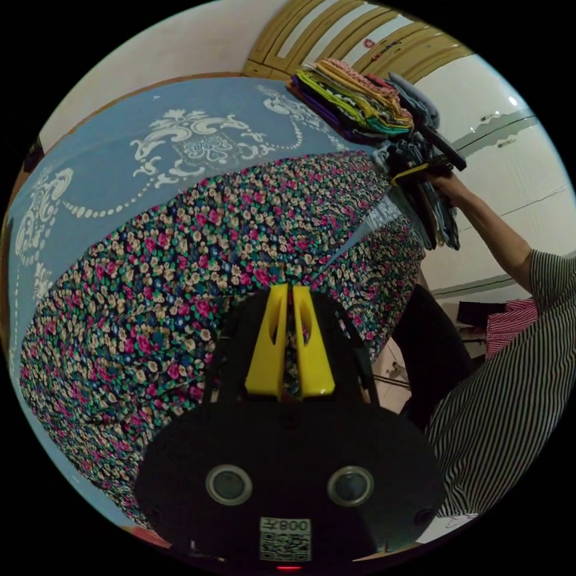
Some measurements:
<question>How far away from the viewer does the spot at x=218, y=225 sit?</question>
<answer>About 240 millimeters</answer>
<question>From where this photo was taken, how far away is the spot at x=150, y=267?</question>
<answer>About 188 millimeters</answer>
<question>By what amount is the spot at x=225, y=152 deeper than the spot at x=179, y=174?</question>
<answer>About 46 millimeters</answer>
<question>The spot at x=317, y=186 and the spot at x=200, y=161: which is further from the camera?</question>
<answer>The spot at x=317, y=186</answer>
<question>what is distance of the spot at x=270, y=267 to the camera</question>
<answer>About 268 millimeters</answer>
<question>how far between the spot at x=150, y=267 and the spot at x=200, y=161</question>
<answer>About 231 millimeters</answer>
